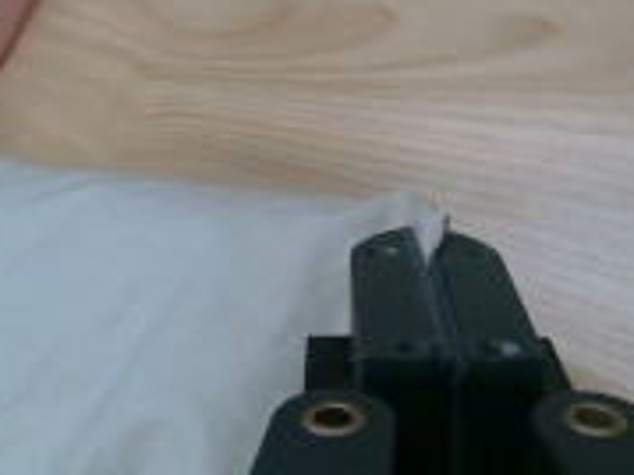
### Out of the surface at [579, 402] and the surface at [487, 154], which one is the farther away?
The surface at [487, 154]

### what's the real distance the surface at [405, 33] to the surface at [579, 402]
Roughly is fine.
15 centimetres

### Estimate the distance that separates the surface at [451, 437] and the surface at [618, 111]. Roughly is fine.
11 centimetres

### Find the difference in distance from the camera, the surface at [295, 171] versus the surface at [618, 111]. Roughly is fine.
5 centimetres

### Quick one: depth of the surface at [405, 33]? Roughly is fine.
21 centimetres

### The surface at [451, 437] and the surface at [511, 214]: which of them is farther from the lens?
The surface at [511, 214]

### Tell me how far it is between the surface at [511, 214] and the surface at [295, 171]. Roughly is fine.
7 centimetres

